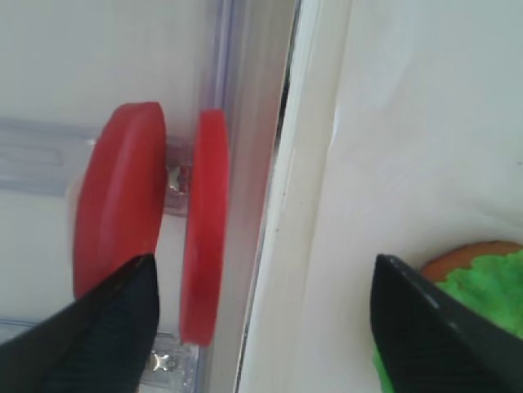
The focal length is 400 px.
the tomato slices seen at column 155, row 221 left or right of hand	left
the tomato slices seen at column 155, row 221 ahead of fingertips along the gripper's axis	0.047 m
